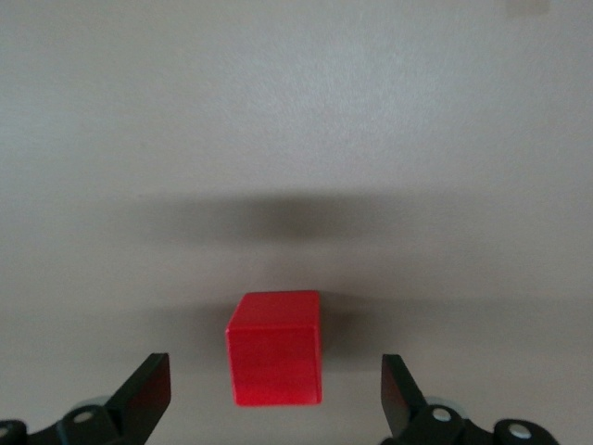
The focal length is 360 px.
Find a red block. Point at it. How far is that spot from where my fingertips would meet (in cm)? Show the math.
Where the fingertips would meet: pixel (276, 362), depth ~ 16.4 cm
Red block: pixel (272, 329), depth ~ 17.8 cm
Forward = object depth - fingertip depth = 17.8 - 16.4 = 1.4 cm
Right of the fingertips ~ -0.3 cm
Down from the fingertips ~ -1.1 cm
Straight-line distance = sqrt(forward**2 + right**2 + down**2) = sqrt(1.4**2 + (-0.3)**2 + (-1.1)**2) = 1.8 cm
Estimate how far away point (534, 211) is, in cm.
21.0
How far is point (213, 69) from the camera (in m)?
0.204
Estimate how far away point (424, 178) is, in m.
0.209
